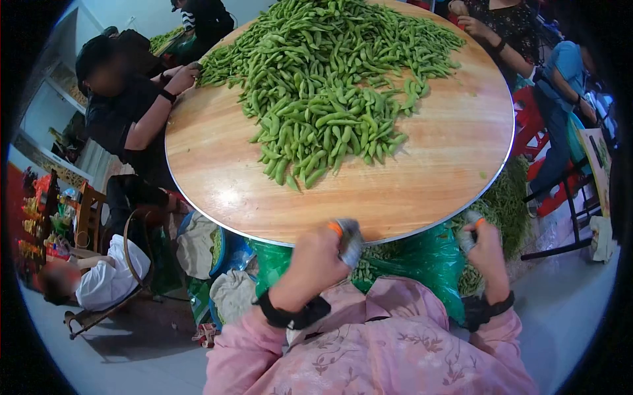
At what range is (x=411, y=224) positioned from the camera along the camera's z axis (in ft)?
0.954

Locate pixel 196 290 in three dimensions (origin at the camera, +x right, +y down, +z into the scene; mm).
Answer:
(-662, 533, 891)

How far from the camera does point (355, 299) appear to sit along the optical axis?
0.377m

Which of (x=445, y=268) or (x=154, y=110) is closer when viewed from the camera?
(x=445, y=268)

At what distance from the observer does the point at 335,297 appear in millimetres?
407

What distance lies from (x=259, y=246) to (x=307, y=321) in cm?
26.0

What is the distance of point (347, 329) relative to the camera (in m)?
0.257

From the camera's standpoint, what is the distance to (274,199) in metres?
0.350

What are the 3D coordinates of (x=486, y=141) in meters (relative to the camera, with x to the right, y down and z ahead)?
(0.362, -0.111, 0.306)

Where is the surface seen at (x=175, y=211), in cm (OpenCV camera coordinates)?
(-108.6, 13.5, 129.8)

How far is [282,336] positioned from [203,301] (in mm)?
903

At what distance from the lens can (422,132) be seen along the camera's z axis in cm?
33.2

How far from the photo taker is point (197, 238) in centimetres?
105.5

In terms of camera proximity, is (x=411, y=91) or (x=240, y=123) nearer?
(x=411, y=91)

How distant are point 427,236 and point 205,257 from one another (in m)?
1.076

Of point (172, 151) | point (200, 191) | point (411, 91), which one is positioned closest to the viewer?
point (411, 91)

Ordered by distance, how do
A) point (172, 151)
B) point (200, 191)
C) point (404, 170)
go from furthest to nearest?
point (172, 151) → point (200, 191) → point (404, 170)

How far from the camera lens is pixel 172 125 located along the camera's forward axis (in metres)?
0.507

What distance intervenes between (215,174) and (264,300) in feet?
0.935

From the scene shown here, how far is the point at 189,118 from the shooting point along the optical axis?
497 mm

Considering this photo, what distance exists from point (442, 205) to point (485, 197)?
2.524 ft

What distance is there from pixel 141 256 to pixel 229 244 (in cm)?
54.9

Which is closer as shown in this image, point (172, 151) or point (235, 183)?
point (235, 183)
